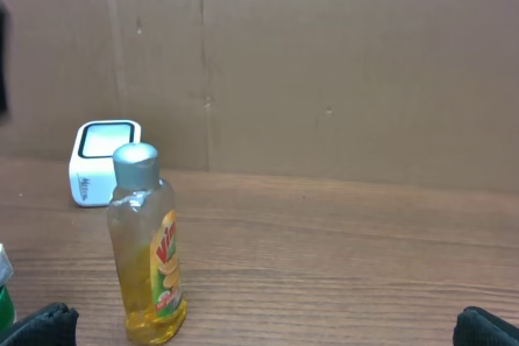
Suppose a cable pulls the white barcode scanner and the yellow bottle located at (142, 204) toward the lens at the same speed. Does the white barcode scanner arrive first?
=> no
In a y-up frame laid over the photo, is the y component of the offset vector from the yellow bottle located at (142, 204) toward the white barcode scanner negative or positive?
=> positive
Were the photo printed and hung upside down on a wall, which of the white barcode scanner or the yellow bottle located at (142, 204) would be seen nearer the ceiling?
=> the yellow bottle
